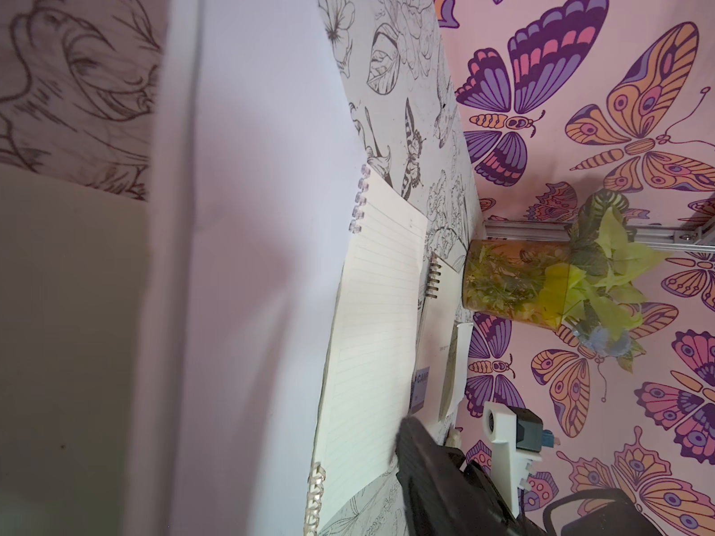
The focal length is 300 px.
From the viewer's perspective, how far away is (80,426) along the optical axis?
0.296ft

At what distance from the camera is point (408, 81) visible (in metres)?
0.282

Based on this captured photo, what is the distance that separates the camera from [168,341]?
0.112m

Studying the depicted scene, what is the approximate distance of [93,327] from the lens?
90 millimetres

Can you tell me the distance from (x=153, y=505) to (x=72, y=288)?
89 mm

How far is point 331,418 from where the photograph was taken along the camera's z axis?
21.6cm

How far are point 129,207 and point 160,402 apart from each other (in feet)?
0.233

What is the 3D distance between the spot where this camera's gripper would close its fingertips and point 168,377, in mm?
70

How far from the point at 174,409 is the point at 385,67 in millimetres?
257

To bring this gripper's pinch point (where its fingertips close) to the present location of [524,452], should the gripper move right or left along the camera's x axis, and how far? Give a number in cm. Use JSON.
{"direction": "right", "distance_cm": 17.0}

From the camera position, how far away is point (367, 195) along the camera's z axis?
0.759 feet

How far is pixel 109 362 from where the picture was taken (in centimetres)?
9.5

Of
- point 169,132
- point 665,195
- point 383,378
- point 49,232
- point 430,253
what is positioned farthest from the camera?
point 665,195

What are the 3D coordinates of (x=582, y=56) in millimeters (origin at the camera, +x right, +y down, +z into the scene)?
(268, -239, 383)

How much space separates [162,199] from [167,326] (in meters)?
0.045

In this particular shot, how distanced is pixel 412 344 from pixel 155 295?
0.314 metres

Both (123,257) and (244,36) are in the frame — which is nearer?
(123,257)

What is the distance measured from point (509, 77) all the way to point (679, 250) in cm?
57.3

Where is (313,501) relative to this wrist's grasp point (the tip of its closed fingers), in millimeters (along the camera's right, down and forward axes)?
(-23, 107, 119)

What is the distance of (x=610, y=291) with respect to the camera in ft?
1.698

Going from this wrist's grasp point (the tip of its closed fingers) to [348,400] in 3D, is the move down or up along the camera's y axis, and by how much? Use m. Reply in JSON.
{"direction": "down", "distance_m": 0.048}

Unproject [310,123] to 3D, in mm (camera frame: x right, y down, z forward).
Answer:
(-27, -76, 165)

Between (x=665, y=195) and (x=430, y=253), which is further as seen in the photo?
(x=665, y=195)

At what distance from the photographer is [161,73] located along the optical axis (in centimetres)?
9.9

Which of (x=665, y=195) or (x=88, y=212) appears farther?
(x=665, y=195)

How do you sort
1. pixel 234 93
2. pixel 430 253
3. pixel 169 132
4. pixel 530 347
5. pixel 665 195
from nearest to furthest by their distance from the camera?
pixel 169 132 → pixel 234 93 → pixel 430 253 → pixel 665 195 → pixel 530 347

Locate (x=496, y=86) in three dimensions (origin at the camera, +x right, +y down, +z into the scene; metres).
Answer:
(0.194, -0.241, 0.442)
